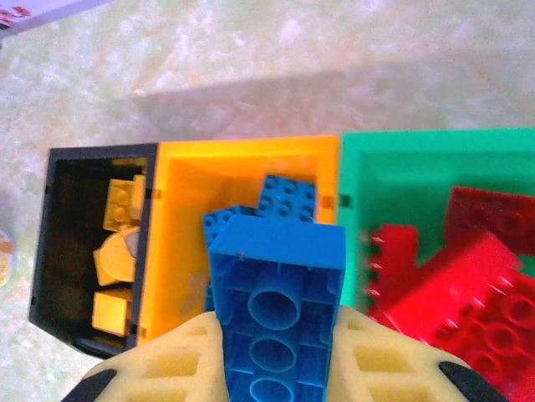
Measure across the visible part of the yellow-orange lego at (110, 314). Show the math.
True size ≈ 3.6 cm
Edge pixels: (109, 332), (113, 290)
Apparent size = √((113 − 109)² + (332 − 290)²) = 42 px
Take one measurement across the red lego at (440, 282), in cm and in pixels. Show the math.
True size ≈ 2.9 cm
Edge pixels: (424, 264), (465, 309)
Apparent size = √((465 − 424)² + (309 − 264)²) = 61 px
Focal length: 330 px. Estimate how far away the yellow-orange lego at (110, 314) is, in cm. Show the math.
Distance = focal length × true size ÷ apparent size = 330 × 3.6 ÷ 42 = 28.3 cm
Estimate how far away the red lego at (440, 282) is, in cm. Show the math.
Distance = focal length × true size ÷ apparent size = 330 × 2.9 ÷ 61 = 15.7 cm
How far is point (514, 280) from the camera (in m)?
0.15
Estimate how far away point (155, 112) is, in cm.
32.8
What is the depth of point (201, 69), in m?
0.31
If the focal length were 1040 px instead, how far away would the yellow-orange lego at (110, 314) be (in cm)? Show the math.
Distance = focal length × true size ÷ apparent size = 1040 × 3.6 ÷ 42 = 89.1 cm
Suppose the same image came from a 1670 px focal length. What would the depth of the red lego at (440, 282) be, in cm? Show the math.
Distance = focal length × true size ÷ apparent size = 1670 × 2.9 ÷ 61 = 79.4 cm
